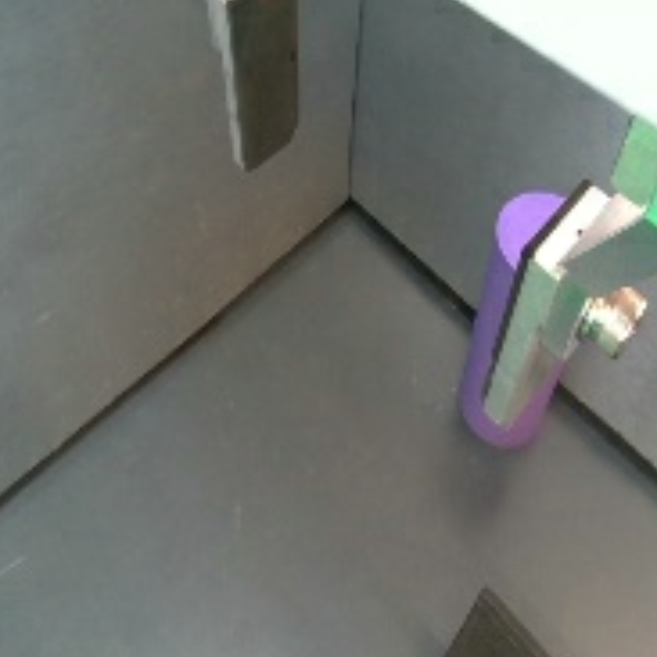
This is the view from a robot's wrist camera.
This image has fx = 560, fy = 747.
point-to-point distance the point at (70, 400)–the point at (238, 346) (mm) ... 101
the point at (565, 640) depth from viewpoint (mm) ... 269
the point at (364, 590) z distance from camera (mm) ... 282
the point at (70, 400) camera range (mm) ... 319
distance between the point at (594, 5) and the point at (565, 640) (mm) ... 260
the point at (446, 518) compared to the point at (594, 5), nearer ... point at (594, 5)
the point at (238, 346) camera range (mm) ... 359
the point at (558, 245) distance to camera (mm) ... 102
